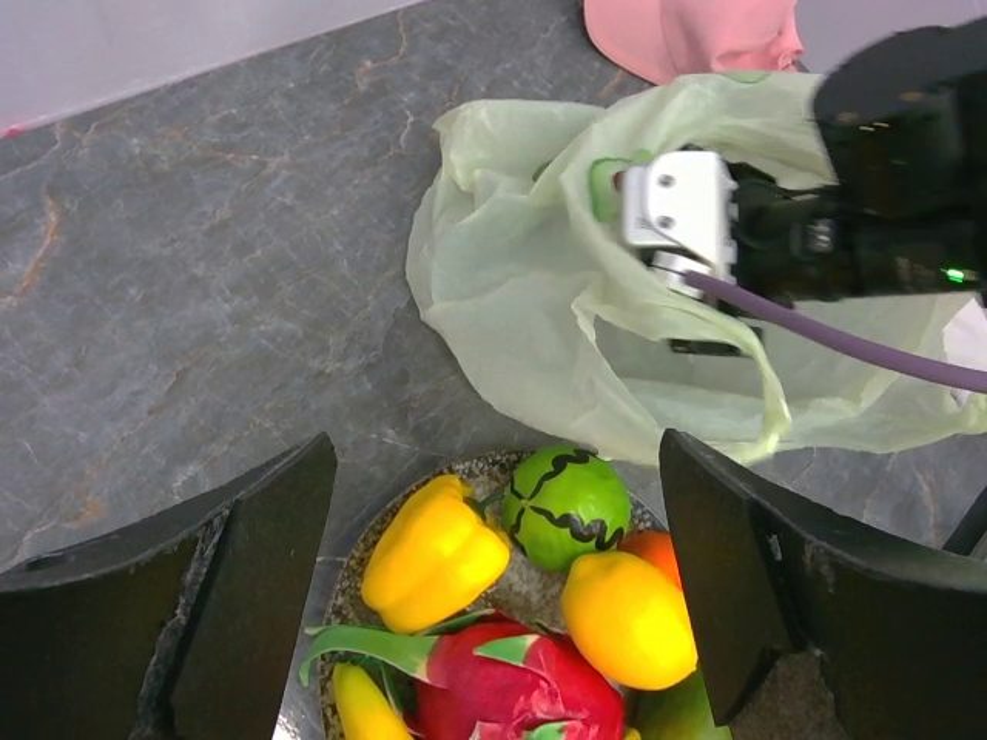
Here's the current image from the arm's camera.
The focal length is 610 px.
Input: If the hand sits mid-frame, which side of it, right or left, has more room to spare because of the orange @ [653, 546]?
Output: left
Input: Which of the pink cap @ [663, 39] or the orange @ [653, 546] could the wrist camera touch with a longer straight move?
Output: the pink cap
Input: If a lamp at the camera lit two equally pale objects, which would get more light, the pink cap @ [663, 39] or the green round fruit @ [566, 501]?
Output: the green round fruit
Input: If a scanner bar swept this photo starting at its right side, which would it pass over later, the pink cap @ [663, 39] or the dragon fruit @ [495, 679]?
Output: the dragon fruit
